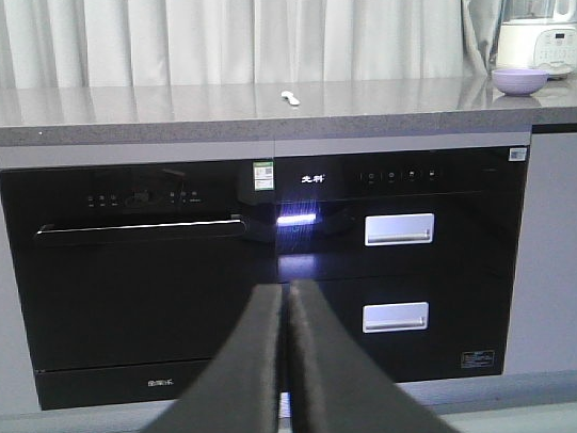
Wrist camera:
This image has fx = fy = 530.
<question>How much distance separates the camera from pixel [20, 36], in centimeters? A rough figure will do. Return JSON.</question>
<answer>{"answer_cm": 163}</answer>
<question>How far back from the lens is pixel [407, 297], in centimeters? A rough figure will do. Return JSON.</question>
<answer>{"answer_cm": 134}</answer>
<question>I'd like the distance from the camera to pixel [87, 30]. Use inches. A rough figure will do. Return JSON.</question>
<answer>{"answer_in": 64}</answer>
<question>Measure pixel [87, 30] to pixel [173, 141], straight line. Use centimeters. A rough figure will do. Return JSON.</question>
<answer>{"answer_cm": 74}</answer>
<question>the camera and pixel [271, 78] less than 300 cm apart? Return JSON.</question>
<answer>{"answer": true}</answer>
